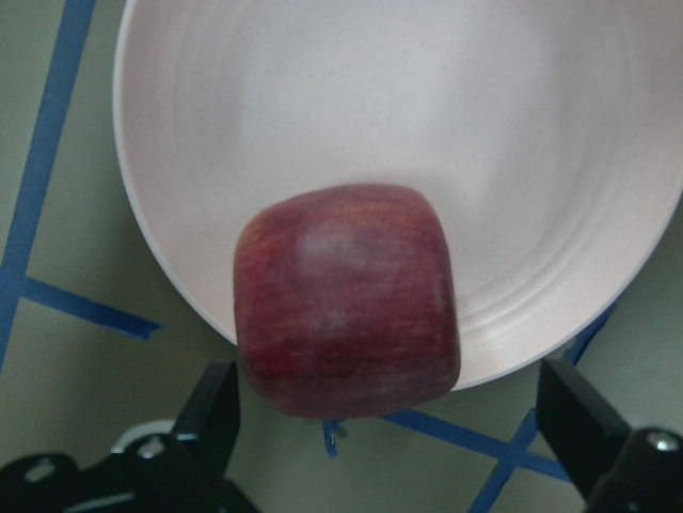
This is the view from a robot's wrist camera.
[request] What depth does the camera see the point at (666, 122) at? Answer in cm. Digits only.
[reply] 17.5
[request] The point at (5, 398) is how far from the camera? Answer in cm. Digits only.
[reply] 21.9
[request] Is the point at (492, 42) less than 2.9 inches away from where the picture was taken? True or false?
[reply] false
